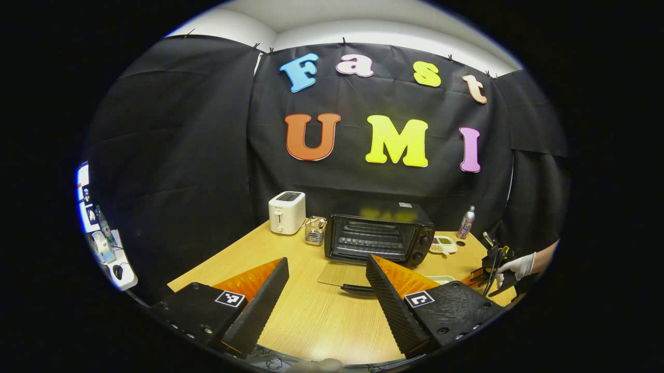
Operator: the camera and the white toaster at <286, 211> less than 800 millimeters apart? Return a boolean.
Robot: true
Operator: the camera and pixel <407, 141> less than 300 millimeters apart? Return a boolean.
Robot: false
Operator: the camera and pixel <260, 287> less than 180 millimeters apart? Return a boolean.
Robot: true
Operator: the camera and pixel <300, 203> less than 1000 millimeters apart? Return a boolean.
Robot: true
